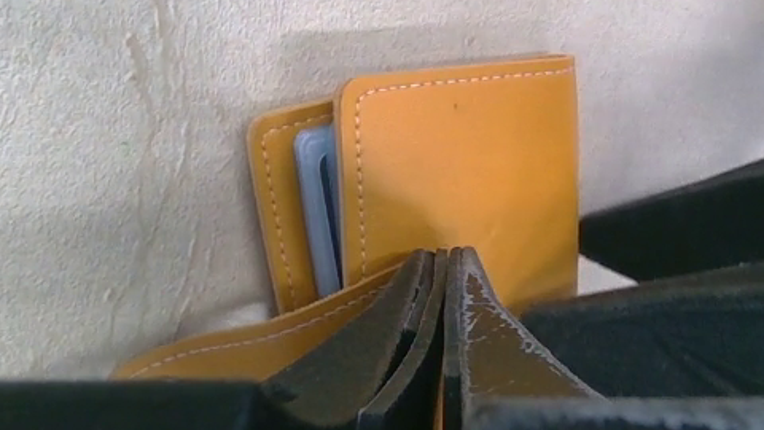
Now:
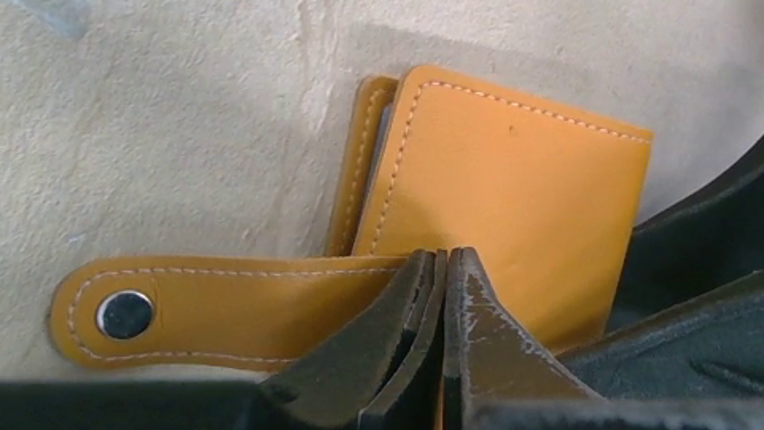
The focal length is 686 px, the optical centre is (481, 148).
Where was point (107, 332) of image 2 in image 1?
out of view
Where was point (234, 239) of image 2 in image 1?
[94, 303]
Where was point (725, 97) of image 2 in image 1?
[688, 62]
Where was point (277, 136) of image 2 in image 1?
[126, 187]
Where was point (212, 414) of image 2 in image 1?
on the gripper
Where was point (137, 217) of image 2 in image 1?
out of view
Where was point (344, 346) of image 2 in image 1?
on the gripper
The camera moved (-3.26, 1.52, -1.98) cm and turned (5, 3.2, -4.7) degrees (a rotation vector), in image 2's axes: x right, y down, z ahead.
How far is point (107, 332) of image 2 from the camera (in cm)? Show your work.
Match in image 1: out of view, so can't triangulate
Depth ~ 12.7 cm
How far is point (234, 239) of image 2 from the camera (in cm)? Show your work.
Match in image 1: (94, 303)
Lens distortion: small
With the camera's turn undone = (94, 303) rotated by (-5, -3.2, 4.7) degrees = (17, 338)
Disparity in x = 17 - 234 = -217 px
Pixels from centre = 17 - 481 = -464 px
Depth = (focal length * move right - pixels from centre * move ahead) / disparity = (686 * (-3.26) - (-464) * (-1.98)) / (-217) = (-2236.36 - 918.72) / (-217) = -3155.08 / (-217) = 14.5 cm
